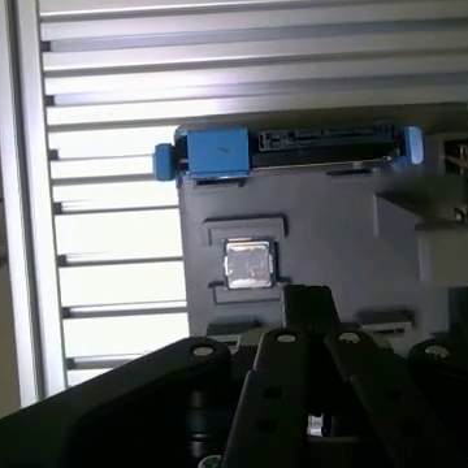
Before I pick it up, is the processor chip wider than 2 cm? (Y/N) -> Y
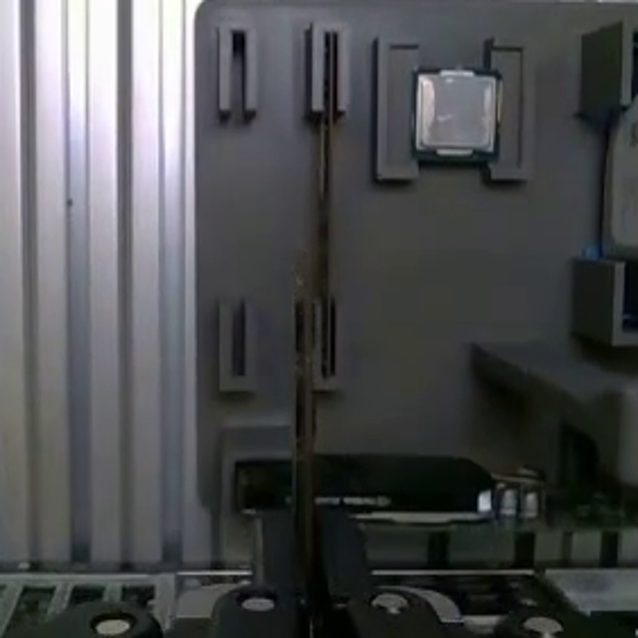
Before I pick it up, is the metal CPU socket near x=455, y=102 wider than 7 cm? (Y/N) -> N
